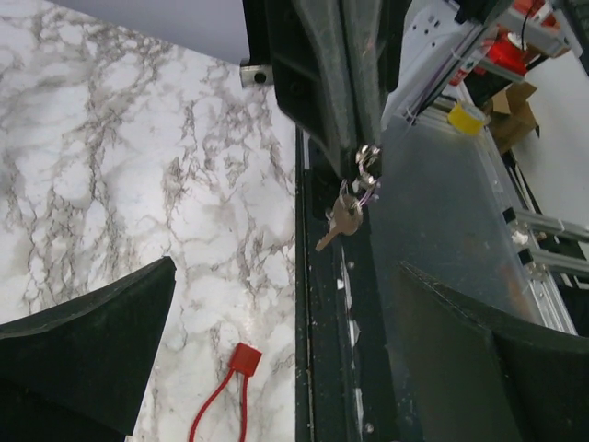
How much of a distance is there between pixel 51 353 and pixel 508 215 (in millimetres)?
943

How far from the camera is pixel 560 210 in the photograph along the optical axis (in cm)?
227.1

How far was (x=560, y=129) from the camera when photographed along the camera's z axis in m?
2.34

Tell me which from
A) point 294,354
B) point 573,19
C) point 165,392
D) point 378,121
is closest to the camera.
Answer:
point 378,121

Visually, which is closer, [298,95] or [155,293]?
[155,293]

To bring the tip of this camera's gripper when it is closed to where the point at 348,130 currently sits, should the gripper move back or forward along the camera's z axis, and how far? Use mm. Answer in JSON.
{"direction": "back", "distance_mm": 36}

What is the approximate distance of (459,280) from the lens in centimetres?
68.4

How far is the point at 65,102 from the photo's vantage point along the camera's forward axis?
56.4 centimetres

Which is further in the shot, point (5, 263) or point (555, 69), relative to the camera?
point (555, 69)

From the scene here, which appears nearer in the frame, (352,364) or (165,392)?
(165,392)

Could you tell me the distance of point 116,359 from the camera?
10.3cm

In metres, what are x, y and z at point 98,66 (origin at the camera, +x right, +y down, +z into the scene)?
(-0.349, -0.280, 0.629)

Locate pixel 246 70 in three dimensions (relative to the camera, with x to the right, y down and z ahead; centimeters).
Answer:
(-2.5, -7.7, 17.8)

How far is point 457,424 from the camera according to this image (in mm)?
89

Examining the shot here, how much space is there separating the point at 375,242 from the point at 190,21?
58.1cm

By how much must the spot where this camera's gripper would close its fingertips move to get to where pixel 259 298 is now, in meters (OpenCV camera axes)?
(-0.048, 0.086, 0.365)

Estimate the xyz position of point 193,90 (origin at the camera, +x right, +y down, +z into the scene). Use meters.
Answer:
(-0.197, -0.257, 0.686)

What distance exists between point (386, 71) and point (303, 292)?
0.42 m

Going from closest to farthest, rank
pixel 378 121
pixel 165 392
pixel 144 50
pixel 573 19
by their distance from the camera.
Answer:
pixel 378 121, pixel 165 392, pixel 573 19, pixel 144 50

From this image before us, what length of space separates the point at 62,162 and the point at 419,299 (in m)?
0.56

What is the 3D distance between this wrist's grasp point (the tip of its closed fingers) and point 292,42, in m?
0.10

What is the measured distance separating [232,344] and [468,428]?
16.44 inches

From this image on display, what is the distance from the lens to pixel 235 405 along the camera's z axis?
43.0 cm

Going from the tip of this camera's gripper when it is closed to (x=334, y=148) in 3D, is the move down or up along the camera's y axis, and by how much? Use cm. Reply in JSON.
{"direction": "up", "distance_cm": 4.5}

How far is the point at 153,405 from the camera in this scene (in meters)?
0.40

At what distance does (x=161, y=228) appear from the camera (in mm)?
514

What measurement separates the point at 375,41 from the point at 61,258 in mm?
468
